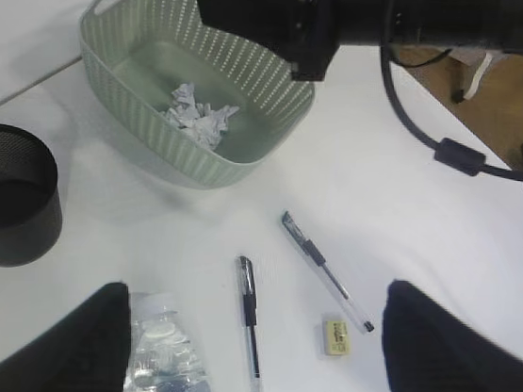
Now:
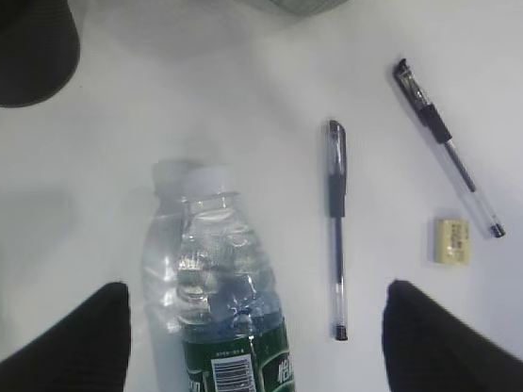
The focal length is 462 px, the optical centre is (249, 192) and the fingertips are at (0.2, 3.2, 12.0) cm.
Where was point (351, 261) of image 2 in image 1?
[264, 359]
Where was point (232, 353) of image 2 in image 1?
out of view
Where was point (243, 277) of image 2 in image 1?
[183, 377]
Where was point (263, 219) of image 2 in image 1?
[196, 332]
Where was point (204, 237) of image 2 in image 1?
[153, 349]
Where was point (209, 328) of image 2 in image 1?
out of view
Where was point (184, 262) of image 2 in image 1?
[138, 368]
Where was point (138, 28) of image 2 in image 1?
[104, 205]
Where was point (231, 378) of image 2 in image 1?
out of view
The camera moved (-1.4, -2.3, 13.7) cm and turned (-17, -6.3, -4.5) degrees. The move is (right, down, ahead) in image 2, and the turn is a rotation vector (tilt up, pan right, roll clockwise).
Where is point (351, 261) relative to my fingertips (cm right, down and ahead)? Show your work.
In image 1: (264, 359)
Lens distortion: small
Corrected for the turn = (264, 359) rotated by (17, 6.3, 4.5) degrees = (306, 218)
Shift in x = 306 - 351 = -45 px
Pixels from centre = 306 - 249 = 57 px
Depth = (focal length * move right - pixels from centre * move ahead) / shift = (462 * (-1.4) - 57 * 13.7) / (-45) = (-646.8 - 780.9) / (-45) = -1427.7 / (-45) = 31.7 cm
Right of the camera = (x - centre x) * depth / focal length = (351 - 249) * 31.7 / 462 = 7.0 cm
Down from the camera = (y - centre y) * depth / focal length = (261 - 192) * 31.7 / 462 = 4.7 cm
From the fingertips = (right, down, depth) - fingertips = (7.0, 4.7, 31.7) - (0.2, 3.2, 12.0) = (6.8, 1.5, 19.7) cm
Between the fingers? no
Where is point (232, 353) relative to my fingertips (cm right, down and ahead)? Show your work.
In image 1: out of view, so can't triangulate
Estimated depth: about 24.2 cm
Right of the camera = (x - centre x) * depth / focal length = (232 - 249) * 24.2 / 462 = -0.9 cm
Down from the camera = (y - centre y) * depth / focal length = (353 - 192) * 24.2 / 462 = 8.4 cm
From the fingertips = (right, down, depth) - fingertips = (-0.9, 8.4, 24.2) - (0.2, 3.2, 12.0) = (-1.1, 5.2, 12.2) cm
Between the fingers? no
